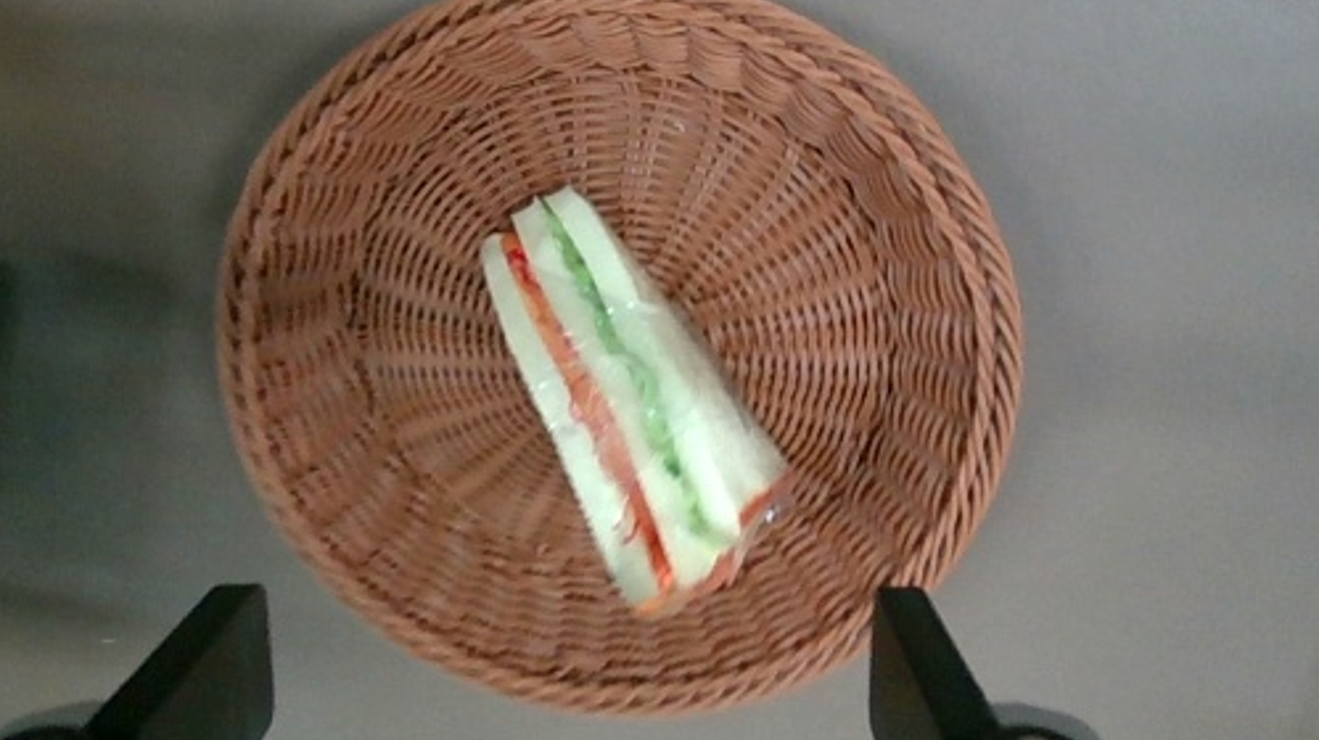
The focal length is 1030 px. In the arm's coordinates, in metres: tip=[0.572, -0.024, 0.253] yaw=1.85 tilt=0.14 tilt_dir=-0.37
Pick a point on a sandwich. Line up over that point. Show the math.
Sandwich: at (633, 408)
Going straight down, the gripper lands at: (671, 239)
Error right in the picture ≈ -0.007 m
Error up in the picture ≈ -0.036 m
Picture right, in the arm's axes = (cos(yaw), sin(yaw)) = (cos(1.85), sin(1.85)) = (-0.276, 0.961)
Picture up, in the arm's axes = (-sin(yaw), cos(yaw)) = (-0.961, -0.276)
Move = error right × picture right + error up × picture up = -0.007 × (-0.276, 0.961) + (-0.036) × (-0.961, -0.276) = (0.037, 0.003) m
Target = tip + move = (0.572, -0.024) + (0.037, 0.003) = (0.609, -0.021) m
Length of the move = √(0.037² + 0.003²) = 0.037 m
Lined up to begin with (within 0.02 m)? 0.037 ≥ 0.02, so no
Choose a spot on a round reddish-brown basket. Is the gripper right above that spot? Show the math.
Round reddish-brown basket: at (860, 154)
Going straight down, the gripper lands at: (671, 239)
Error right in the picture ≈ 0.067 m
Error up in the picture ≈ 0.036 m
Picture right, in the arm's axes = (cos(yaw), sin(yaw)) = (cos(1.85), sin(1.85)) = (-0.276, 0.961)
Picture up, in the arm's axes = (-sin(yaw), cos(yaw)) = (-0.961, -0.276)
Move = error right × picture right + error up × picture up = 0.067 × (-0.276, 0.961) + 0.036 × (-0.961, -0.276) = (-0.053, 0.054) m
Target = tip + move = (0.572, -0.024) + (-0.053, 0.054) = (0.519, 0.030) m
Length of the move = √((-0.053)² + 0.054²) = 0.076 m
Lined up (within 0.02 m)? 0.076 ≥ 0.02, so no
